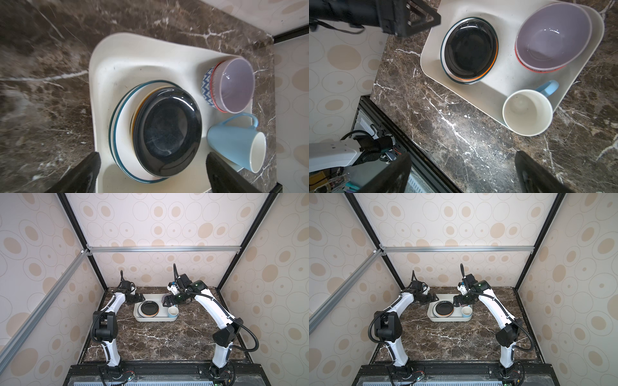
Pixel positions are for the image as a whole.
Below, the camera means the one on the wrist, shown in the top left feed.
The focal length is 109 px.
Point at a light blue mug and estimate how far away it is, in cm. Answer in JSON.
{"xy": [232, 143], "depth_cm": 25.0}
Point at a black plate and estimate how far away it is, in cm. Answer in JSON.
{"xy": [167, 132], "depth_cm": 20.6}
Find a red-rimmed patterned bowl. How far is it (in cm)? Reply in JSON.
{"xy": [206, 86], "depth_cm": 25.1}
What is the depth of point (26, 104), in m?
0.154
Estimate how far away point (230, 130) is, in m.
0.268
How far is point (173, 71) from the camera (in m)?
0.263
